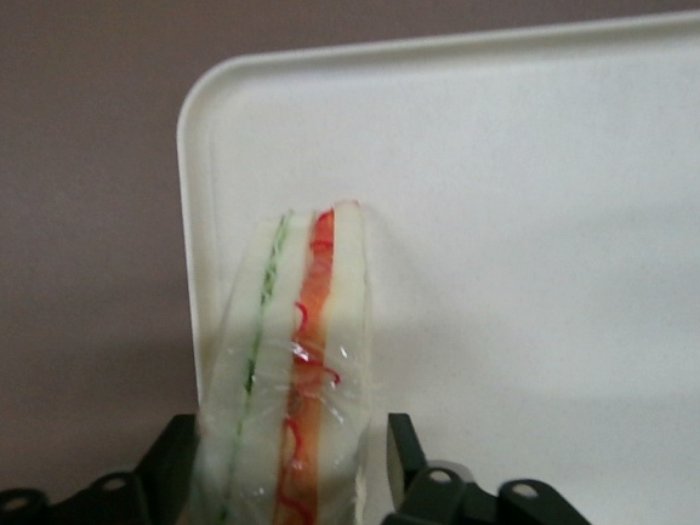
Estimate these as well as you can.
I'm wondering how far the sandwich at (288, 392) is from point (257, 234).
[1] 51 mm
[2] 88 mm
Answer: [2]
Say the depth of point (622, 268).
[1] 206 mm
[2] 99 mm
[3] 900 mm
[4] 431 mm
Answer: [1]
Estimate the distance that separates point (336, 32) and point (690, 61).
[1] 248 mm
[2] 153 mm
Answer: [2]
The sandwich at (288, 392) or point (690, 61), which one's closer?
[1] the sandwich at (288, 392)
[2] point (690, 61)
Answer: [1]
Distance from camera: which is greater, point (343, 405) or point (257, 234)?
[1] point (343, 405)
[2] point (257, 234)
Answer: [2]
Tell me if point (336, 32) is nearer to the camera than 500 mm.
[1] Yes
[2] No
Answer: [1]
